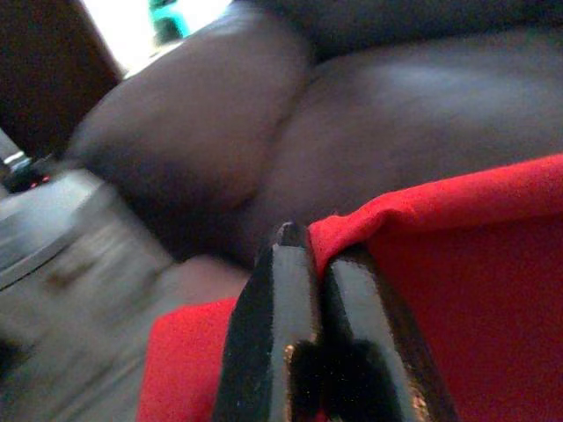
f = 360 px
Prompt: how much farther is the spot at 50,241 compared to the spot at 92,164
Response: Roughly 0.153 m farther from the camera.

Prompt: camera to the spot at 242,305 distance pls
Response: Roughly 0.066 m from the viewpoint.

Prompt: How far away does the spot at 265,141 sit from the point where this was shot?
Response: Maybe 0.495 m.

